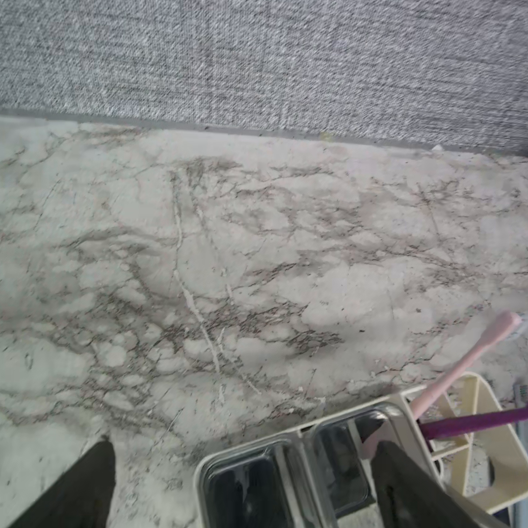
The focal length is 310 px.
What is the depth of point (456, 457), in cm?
21.6
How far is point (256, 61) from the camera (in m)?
0.447
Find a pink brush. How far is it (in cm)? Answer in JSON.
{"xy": [466, 363], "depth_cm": 20.0}
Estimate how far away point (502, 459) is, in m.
0.222
